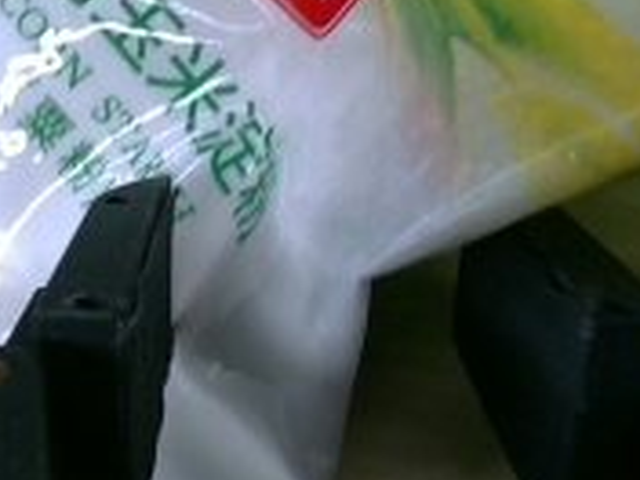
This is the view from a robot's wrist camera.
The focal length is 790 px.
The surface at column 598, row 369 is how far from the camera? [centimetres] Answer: Approx. 7.3 centimetres
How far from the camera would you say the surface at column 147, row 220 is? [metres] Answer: Approx. 0.089 metres
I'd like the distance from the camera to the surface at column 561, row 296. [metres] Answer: Approx. 0.077 metres
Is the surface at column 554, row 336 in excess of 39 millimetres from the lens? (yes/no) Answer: Yes
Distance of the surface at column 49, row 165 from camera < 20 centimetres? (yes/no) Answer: Yes
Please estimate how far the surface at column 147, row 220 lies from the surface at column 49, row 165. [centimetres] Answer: Approx. 3.7 centimetres
